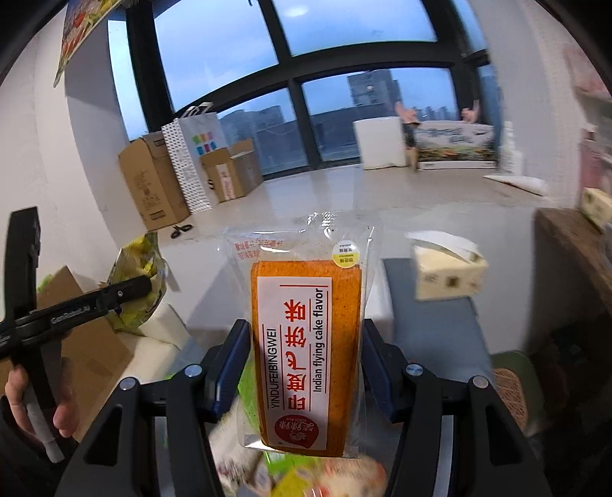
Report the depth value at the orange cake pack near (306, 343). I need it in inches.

4.0 inches

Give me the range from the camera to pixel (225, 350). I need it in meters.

0.086 meters

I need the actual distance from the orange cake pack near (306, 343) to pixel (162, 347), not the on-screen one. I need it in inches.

38.1 inches

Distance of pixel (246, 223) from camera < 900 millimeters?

yes

